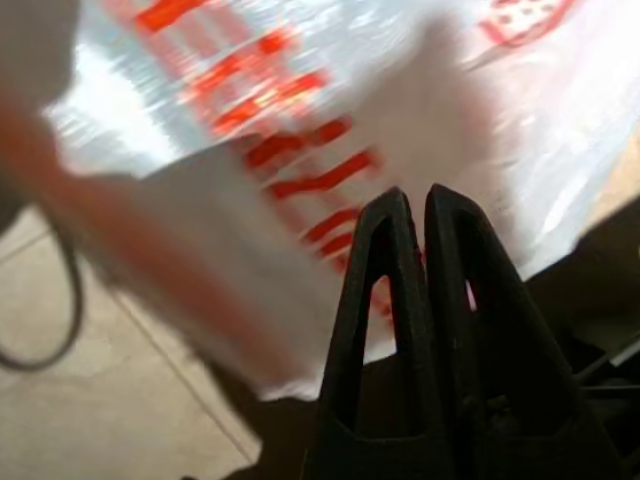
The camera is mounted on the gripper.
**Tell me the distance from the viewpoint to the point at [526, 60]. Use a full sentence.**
From the lens, the point at [526, 60] is about 225 millimeters away.

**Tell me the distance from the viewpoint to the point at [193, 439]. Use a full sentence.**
From the lens, the point at [193, 439] is about 578 millimeters away.

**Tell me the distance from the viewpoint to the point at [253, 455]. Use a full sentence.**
From the lens, the point at [253, 455] is about 600 millimeters away.

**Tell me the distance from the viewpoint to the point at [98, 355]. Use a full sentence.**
From the lens, the point at [98, 355] is about 530 millimeters away.

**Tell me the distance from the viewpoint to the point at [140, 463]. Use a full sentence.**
From the lens, the point at [140, 463] is about 572 millimeters away.

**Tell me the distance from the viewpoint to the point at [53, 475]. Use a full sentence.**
From the lens, the point at [53, 475] is about 554 millimeters away.

